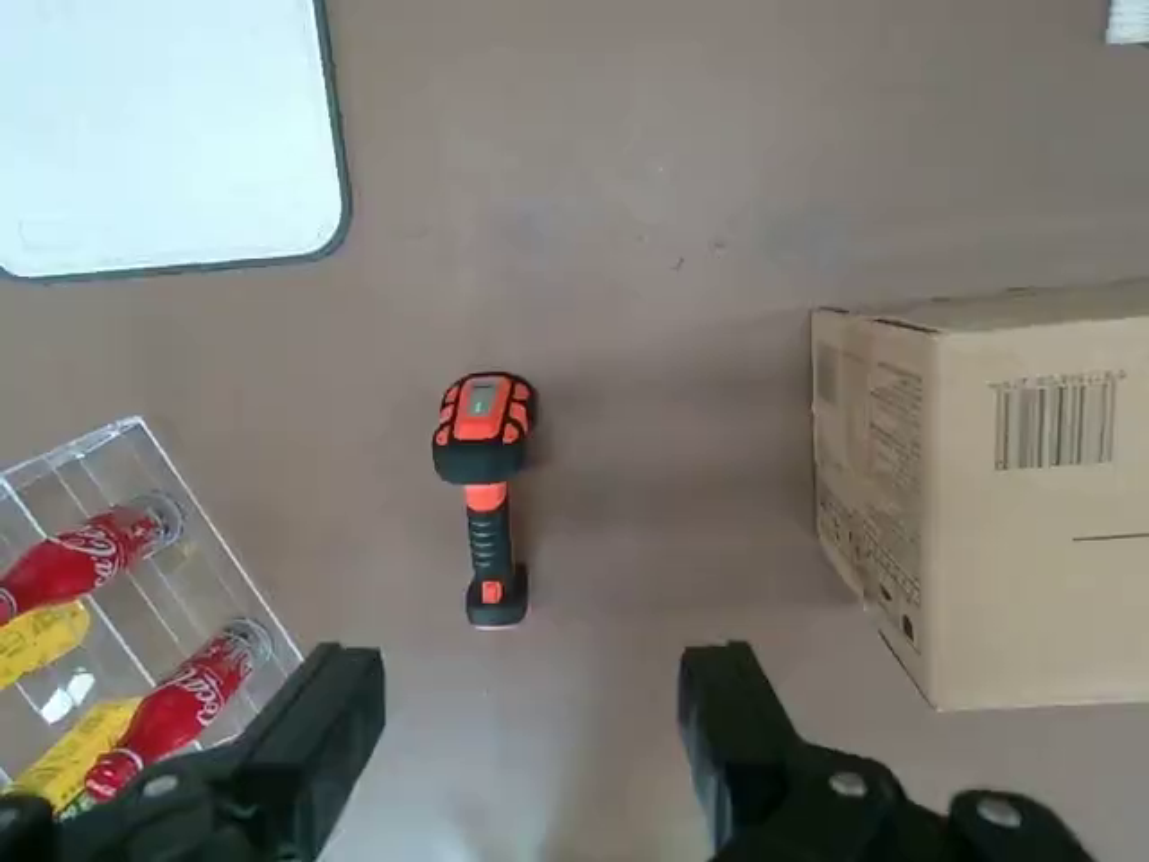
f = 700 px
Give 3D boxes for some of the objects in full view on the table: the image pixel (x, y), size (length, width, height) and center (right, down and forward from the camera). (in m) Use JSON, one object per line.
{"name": "orange black power drill", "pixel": [487, 421], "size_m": [0.190, 0.069, 0.099], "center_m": [-0.060, 0.053, 0.548]}

